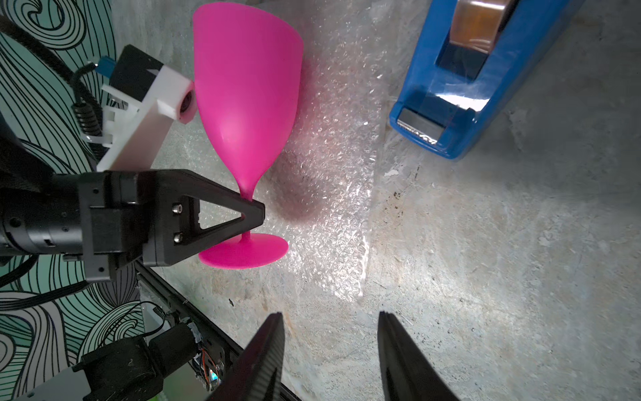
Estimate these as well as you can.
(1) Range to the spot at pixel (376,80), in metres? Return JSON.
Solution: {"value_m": 0.173}
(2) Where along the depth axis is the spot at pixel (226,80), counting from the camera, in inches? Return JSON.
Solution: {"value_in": 6.0}
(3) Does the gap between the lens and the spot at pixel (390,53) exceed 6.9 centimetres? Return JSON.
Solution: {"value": true}
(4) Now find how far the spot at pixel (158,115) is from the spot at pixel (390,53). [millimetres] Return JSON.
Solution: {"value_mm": 179}
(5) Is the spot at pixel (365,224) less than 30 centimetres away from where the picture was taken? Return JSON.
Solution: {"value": true}
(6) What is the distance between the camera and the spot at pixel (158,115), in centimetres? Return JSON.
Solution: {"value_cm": 17.1}
